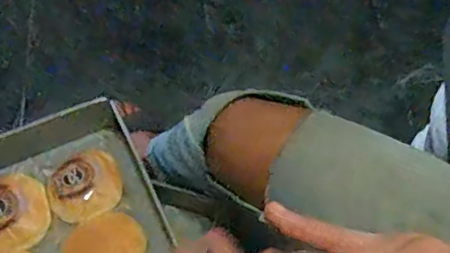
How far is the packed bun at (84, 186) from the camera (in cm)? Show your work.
Edge pixels: (48, 199), (119, 171)
Real size ≈ 10.4 cm
Apparent size = sqrt((119 - 48)^2 + (199 - 171)^2) = 76 px
Focal length ≈ 530 px
Distance = focal length * real size / apparent size = 530 * 10.4 / 76 = 72.5 cm
